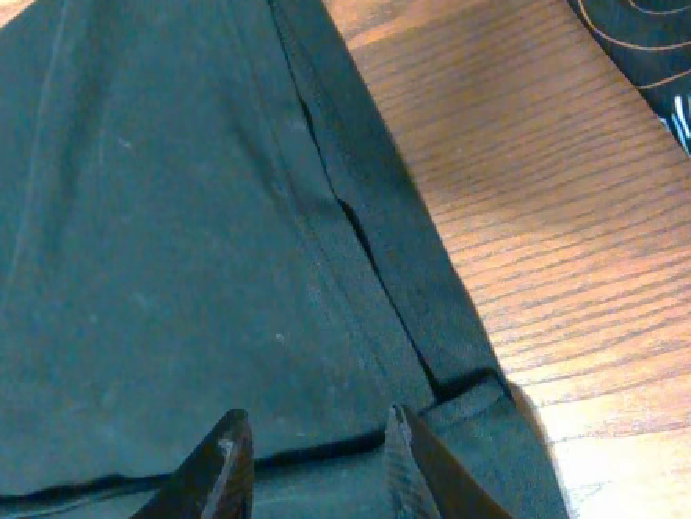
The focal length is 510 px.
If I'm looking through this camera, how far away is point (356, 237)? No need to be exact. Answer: 199 mm
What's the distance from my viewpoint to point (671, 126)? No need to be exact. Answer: 169 mm
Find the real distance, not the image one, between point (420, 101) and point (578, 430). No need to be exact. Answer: 134 mm
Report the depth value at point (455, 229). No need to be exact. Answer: 193 mm
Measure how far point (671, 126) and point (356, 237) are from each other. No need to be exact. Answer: 111 mm
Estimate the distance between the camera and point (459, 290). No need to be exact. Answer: 194 mm
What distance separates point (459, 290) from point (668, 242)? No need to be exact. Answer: 72 mm
